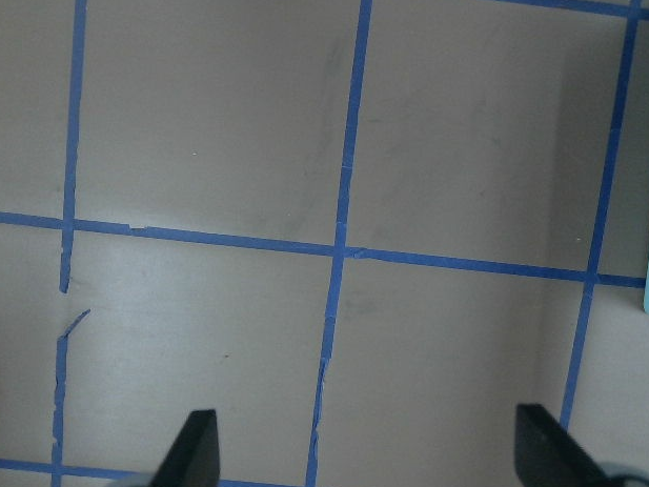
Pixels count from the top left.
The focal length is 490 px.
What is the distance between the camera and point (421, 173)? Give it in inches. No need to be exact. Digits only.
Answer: 18
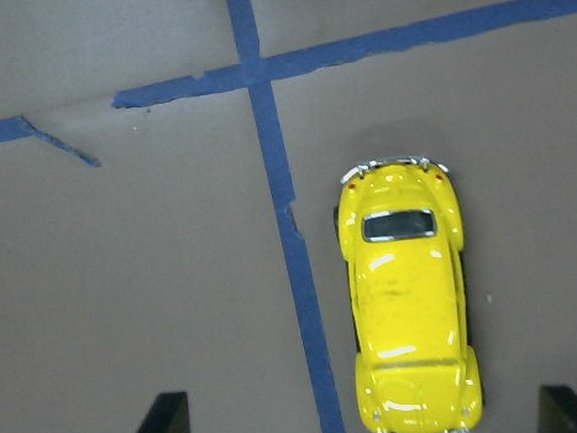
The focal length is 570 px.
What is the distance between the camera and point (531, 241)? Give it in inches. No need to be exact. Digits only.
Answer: 9
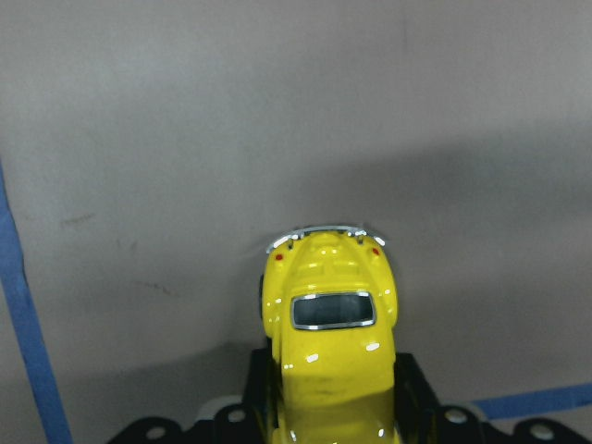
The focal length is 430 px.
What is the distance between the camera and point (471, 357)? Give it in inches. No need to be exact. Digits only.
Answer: 7
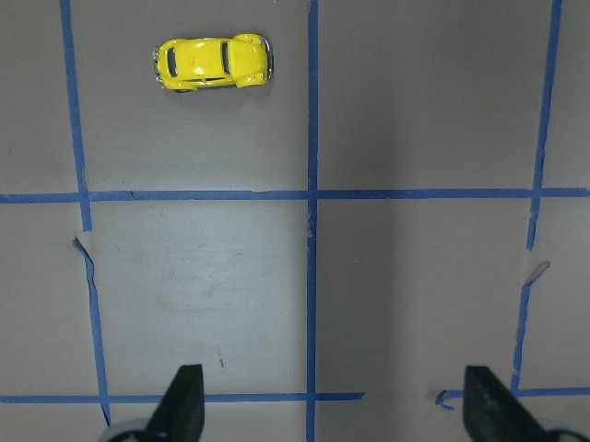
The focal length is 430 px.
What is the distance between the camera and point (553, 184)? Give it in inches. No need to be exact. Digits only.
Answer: 18
